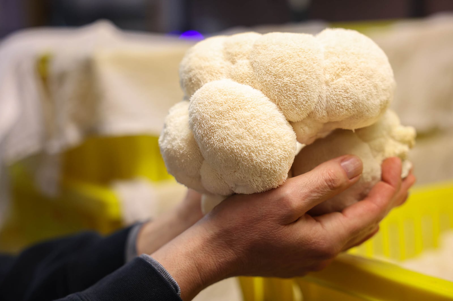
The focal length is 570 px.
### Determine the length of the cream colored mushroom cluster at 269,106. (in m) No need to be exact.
0.19 metres

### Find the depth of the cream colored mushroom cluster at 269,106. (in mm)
431 millimetres

